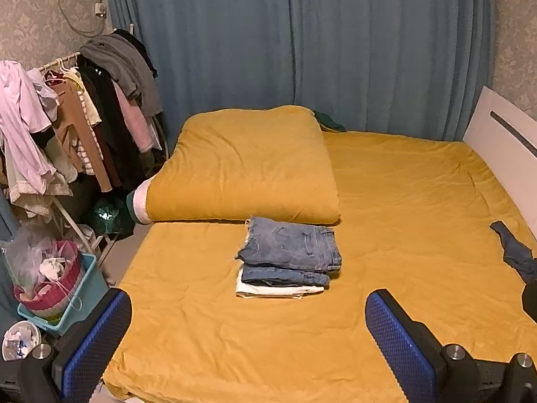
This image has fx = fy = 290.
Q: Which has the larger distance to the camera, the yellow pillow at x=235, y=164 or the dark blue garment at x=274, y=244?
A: yellow pillow
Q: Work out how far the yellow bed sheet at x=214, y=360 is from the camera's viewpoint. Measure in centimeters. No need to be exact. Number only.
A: 74
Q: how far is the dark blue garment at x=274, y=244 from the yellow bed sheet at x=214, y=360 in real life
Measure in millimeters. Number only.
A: 411
